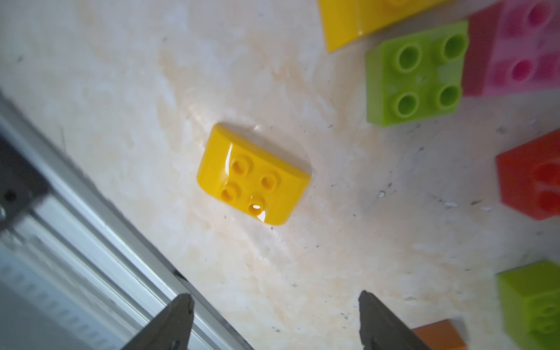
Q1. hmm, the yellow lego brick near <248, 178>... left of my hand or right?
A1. Left

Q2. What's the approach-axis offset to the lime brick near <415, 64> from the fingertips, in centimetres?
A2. ~2.7 cm

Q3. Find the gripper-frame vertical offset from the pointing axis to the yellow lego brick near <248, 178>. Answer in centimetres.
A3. Up: 4.5 cm

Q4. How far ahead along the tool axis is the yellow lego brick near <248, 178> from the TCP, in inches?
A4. ~1.3 in

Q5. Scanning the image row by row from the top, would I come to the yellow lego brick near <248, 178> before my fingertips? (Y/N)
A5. Y

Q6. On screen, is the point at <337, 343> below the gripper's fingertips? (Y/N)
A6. Y

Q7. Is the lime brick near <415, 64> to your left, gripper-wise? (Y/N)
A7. N

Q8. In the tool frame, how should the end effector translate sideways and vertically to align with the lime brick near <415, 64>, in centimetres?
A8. Right: 5.4 cm, up: 9.3 cm

